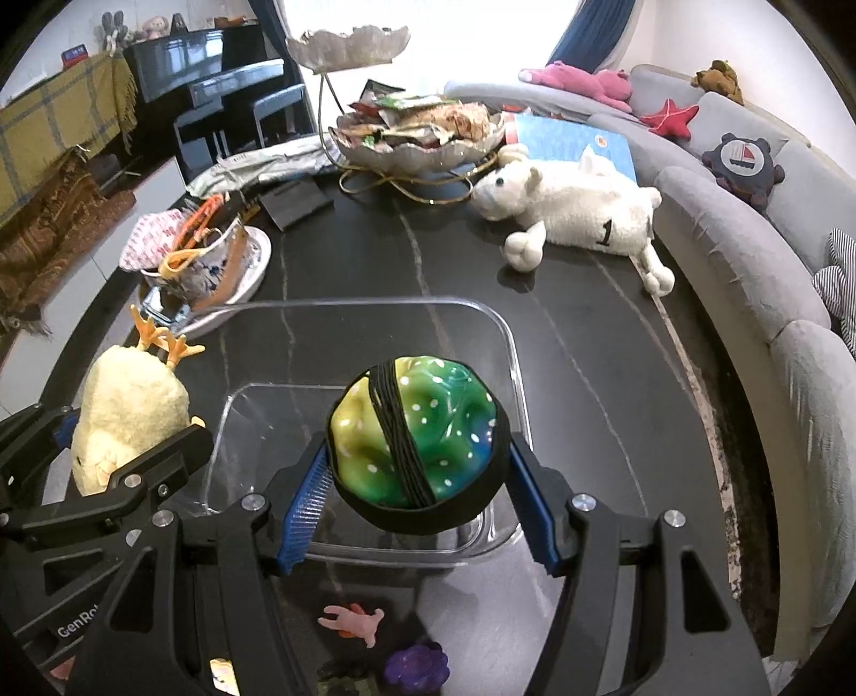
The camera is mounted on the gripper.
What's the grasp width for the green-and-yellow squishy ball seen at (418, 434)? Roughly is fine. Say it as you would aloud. Fifty-six millimetres
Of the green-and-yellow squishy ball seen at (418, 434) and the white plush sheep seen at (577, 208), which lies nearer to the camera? The green-and-yellow squishy ball
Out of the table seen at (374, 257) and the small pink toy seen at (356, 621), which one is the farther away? The table
